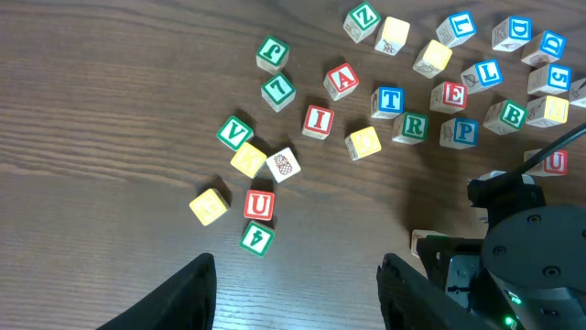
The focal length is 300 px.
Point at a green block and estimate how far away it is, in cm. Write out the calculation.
Location: (258, 239)
Edges: (251, 251), (264, 225)
Size in the image = sqrt((264 - 251)^2 + (251 - 225)^2) = 29 px
True size ≈ 3.2 cm
Distance from the camera = focal length * true size / size in the image = 300 * 3.2 / 29 = 33.1 cm
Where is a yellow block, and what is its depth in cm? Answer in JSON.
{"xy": [210, 206], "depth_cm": 32.5}
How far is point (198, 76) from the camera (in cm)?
36.8
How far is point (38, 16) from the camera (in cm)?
36.0
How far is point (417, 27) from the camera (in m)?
0.397
